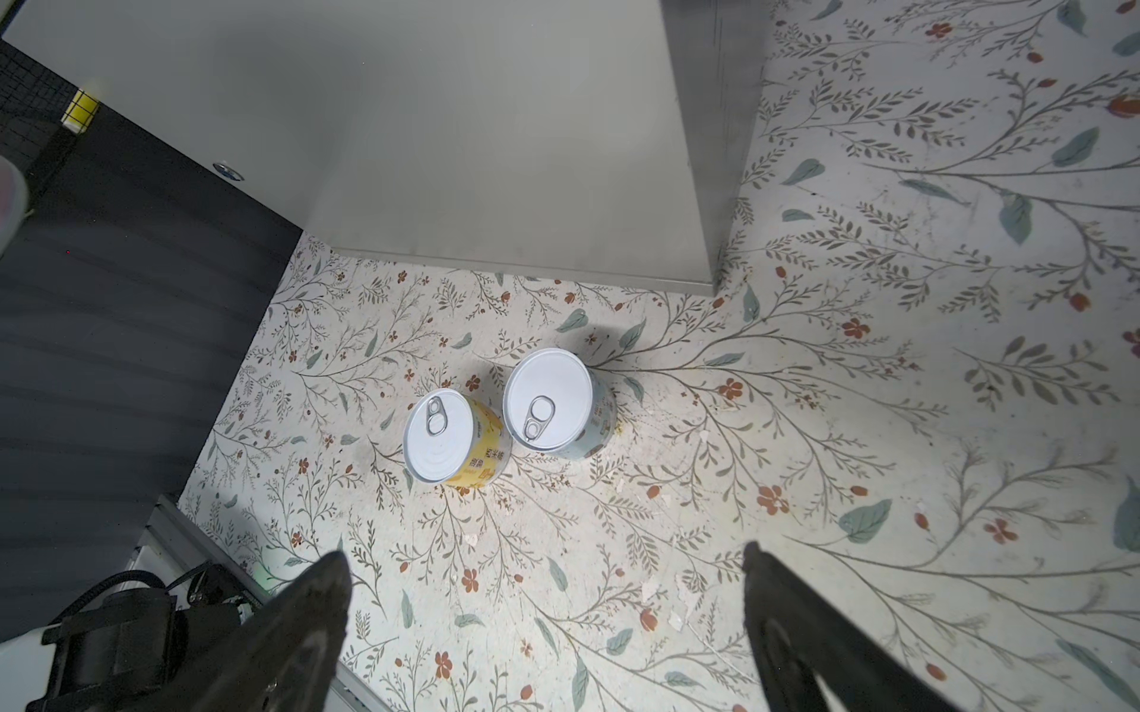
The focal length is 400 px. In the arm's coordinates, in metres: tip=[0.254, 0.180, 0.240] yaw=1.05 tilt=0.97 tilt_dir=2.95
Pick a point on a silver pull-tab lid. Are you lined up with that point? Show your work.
Silver pull-tab lid: pixel (540, 413)
Going straight down, the gripper lands at: (686, 551)
Offset right in the picture ≈ -0.085 m
Offset up in the picture ≈ 0.090 m
Picture right, in the arm's axes = (cos(yaw), sin(yaw)) = (cos(1.05), sin(1.05)) = (0.498, 0.867)
Picture up, in the arm's axes = (-sin(yaw), cos(yaw)) = (-0.867, 0.498)
Move = offset right · picture right + offset up · picture up = -0.085 · (0.498, 0.867) + 0.090 · (-0.867, 0.498) = (-0.120, -0.029) m
Goal = tip + move = (0.254, 0.180) + (-0.120, -0.029) = (0.134, 0.151) m
Distance to move = √((-0.120)² + (-0.029)²) = 0.123 m
Lined up (within 0.02 m)? 0.123 ≥ 0.02, so no
